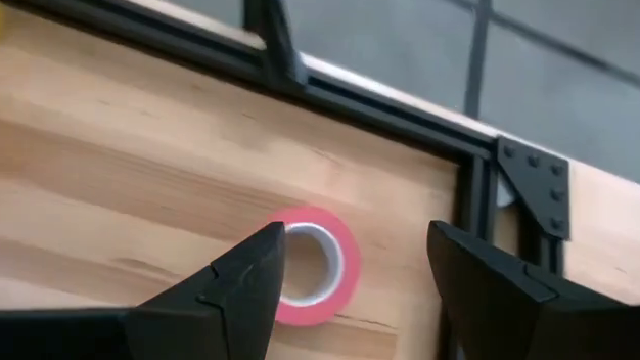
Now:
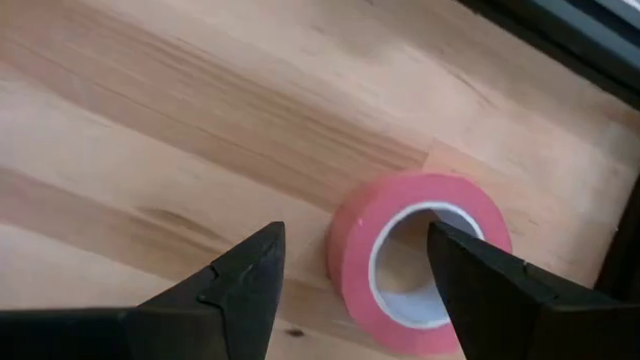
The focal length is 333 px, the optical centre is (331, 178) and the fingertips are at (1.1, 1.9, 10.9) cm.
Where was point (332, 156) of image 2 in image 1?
[243, 211]
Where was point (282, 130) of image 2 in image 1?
[208, 198]
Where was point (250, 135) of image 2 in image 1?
[186, 203]
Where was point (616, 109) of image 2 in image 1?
[425, 159]
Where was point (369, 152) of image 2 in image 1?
[267, 205]
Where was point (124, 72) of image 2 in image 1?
[100, 174]
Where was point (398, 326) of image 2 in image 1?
[292, 308]
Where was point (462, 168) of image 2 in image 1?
[332, 208]
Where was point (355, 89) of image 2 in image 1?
[253, 168]
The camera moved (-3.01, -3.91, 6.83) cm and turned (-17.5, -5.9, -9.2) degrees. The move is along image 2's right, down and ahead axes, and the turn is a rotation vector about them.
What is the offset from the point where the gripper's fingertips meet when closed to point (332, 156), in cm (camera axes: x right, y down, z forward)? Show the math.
Match in image 1: (243, 211)
Lens distortion: small
With the camera's turn undone = (243, 211) rotated by (17.5, 5.9, 9.2) degrees = (282, 97)
Shift in y = 97 − 156 = -59 px
Pixels from centre = 97 − 178 = -81 px
Depth = (focal length × move down − pixels from centre × move ahead) ÷ shift = (333 × (-3.91) − (-81) × 6.83) ÷ (-59) = (-1302.03 − (-553.23)) ÷ (-59) = -748.8 ÷ (-59) = 12.7 cm
Right of the camera = (x − centre x) × depth ÷ focal length = (332 − 331) × 12.7 ÷ 333 = 0.0 cm
Down from the camera = (y − centre y) × depth ÷ focal length = (156 − 178) × 12.7 ÷ 333 = -0.8 cm
From the fingertips = (right, down, depth) − fingertips = (0.0, -0.8, 12.7) − (1.1, 1.9, 10.9) = (-1.1, -2.7, 1.8) cm
Between the fingers? no
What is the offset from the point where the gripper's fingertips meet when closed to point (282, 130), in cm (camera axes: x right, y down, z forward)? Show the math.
Match in image 1: (208, 198)
Lens distortion: small
With the camera's turn undone = (208, 198) rotated by (17.5, 5.9, 9.2) degrees = (249, 78)
Shift in y = 78 − 130 = -52 px
Pixels from centre = 78 − 178 = -100 px
Depth = (focal length × move down − pixels from centre × move ahead) ÷ shift = (333 × (-3.91) − (-100) × 6.83) ÷ (-52) = (-1302.03 − (-683)) ÷ (-52) = -619.03 ÷ (-52) = 11.9 cm
Right of the camera = (x − centre x) × depth ÷ focal length = (282 − 331) × 11.9 ÷ 333 = -1.8 cm
Down from the camera = (y − centre y) × depth ÷ focal length = (130 − 178) × 11.9 ÷ 333 = -1.7 cm
From the fingertips = (right, down, depth) − fingertips = (-1.8, -1.7, 11.9) − (1.1, 1.9, 10.9) = (-2.9, -3.6, 1.0) cm
Between the fingers? no
